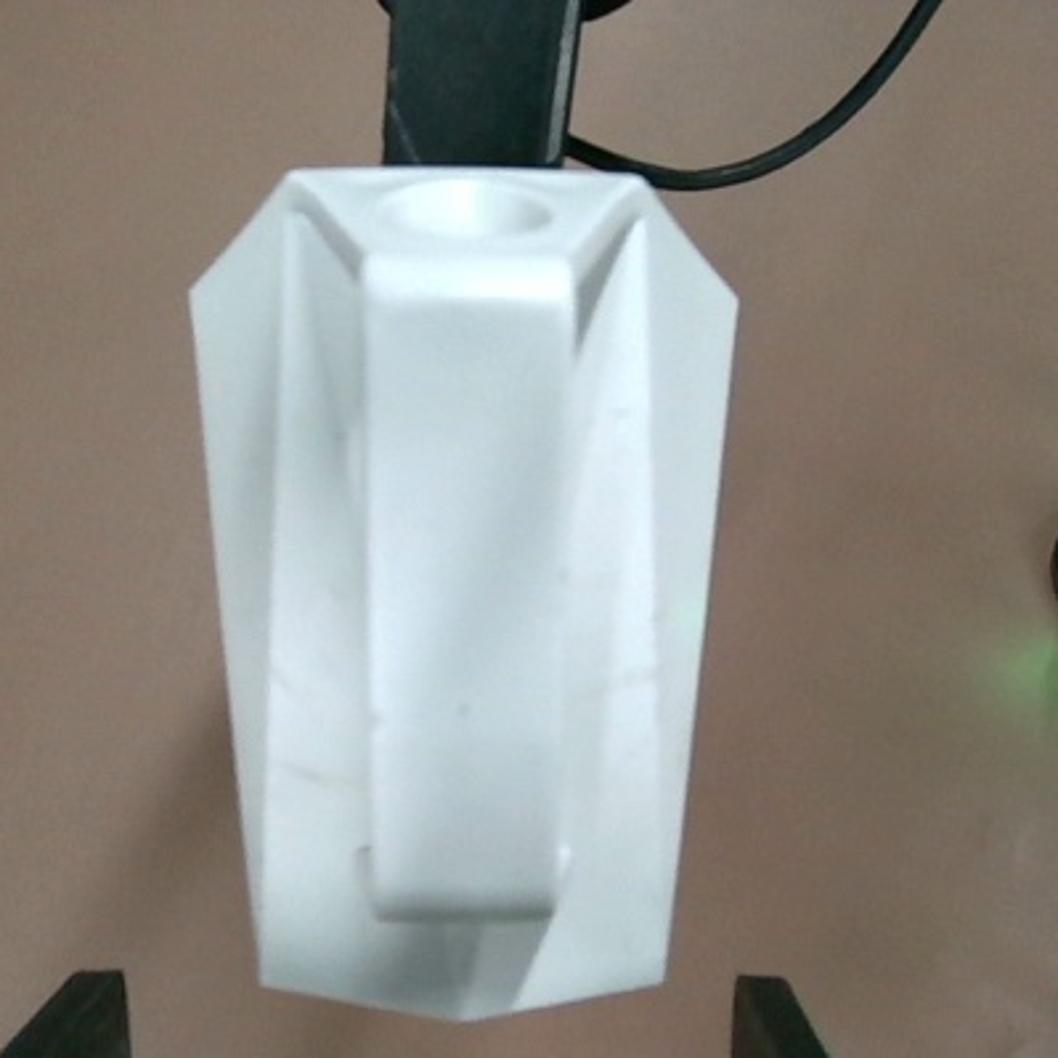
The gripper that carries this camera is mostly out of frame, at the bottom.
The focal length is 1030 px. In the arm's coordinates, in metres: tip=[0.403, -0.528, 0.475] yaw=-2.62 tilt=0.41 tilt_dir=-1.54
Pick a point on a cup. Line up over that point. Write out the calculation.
Cup: at (465, 584)
Spot straight below the gripper: (324, 962)
Error right in the picture ≈ 0.000 m
Error up in the picture ≈ 0.062 m
Picture right, in the arm's axes = (cos(yaw), sin(yaw)) = (cos(-2.62), sin(-2.62)) = (-0.867, -0.498)
Picture up, in the arm's axes = (-sin(yaw), cos(yaw)) = (0.498, -0.867)
Move = error right * picture right + error up * picture up = 0.000 * (-0.867, -0.498) + 0.062 * (0.498, -0.867) = (0.031, -0.054) m
New position = tip + move = (0.403, -0.528) + (0.031, -0.054) = (0.434, -0.582) m
Length of the move = sqrt(0.031^2 + (-0.054)^2) = 0.062 m
Already lined up (within 0.02 m)? 0.062 >= 0.02, so no
